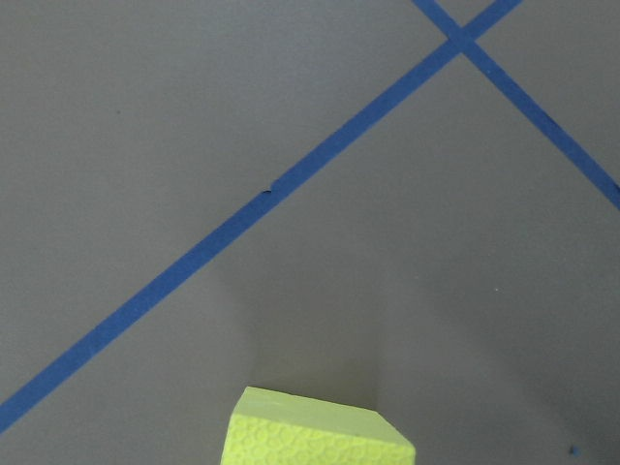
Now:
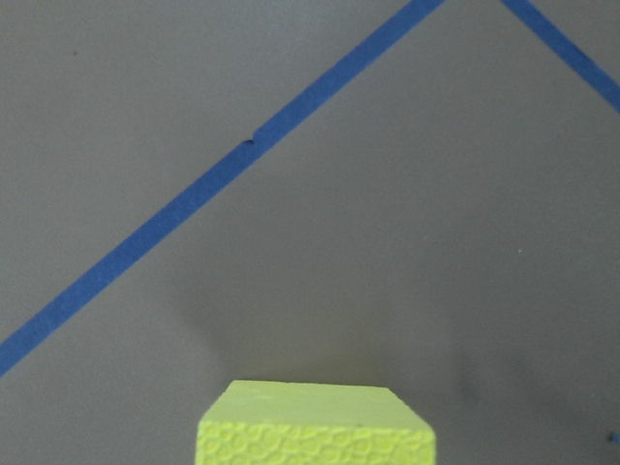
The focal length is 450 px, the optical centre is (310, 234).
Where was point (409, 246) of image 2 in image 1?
[402, 284]
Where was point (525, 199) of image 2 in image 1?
[501, 245]
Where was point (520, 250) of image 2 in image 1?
[496, 289]
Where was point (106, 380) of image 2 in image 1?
[141, 396]
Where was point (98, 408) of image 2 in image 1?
[134, 420]
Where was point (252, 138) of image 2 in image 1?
[270, 188]
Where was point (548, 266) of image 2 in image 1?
[520, 303]
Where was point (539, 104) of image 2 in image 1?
[514, 163]
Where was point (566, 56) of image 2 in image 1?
[538, 123]
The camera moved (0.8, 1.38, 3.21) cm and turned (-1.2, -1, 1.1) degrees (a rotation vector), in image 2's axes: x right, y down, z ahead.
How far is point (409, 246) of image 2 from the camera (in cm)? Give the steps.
Match in image 1: (402, 284)
Lens distortion: small
Without the rotation = (402, 284) rotated by (1.2, 1, -1.1) degrees = (411, 273)
Shift in y = 273 - 246 = 27 px
Pixels from centre = 273 - 234 = 39 px
Depth = (focal length · move down - pixels from centre · move ahead) / shift = (450 · 1.38 - 39 · 3.21) / 27 = (621 - 125.19) / 27 = 495.81 / 27 = 18.4 cm
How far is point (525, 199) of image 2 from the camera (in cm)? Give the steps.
Match in image 1: (501, 245)
Lens distortion: small
Without the rotation = (501, 245) rotated by (1.2, 1, -1.1) degrees = (510, 232)
Shift in y = 232 - 199 = 33 px
Pixels from centre = 232 - 234 = -2 px
Depth = (focal length · move down - pixels from centre · move ahead) / shift = (450 · 1.38 - (-2) · 3.21) / 33 = (621 - (-6.42)) / 33 = 627.42 / 33 = 19.0 cm
